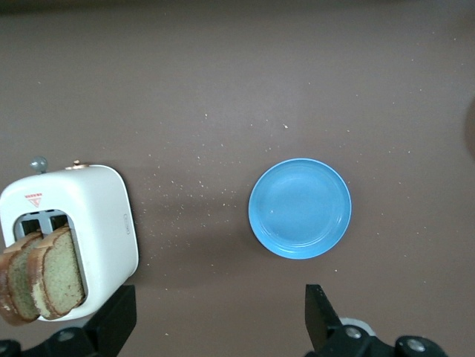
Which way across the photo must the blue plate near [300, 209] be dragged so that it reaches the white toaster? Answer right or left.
left
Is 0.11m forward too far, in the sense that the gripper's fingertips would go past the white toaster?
No
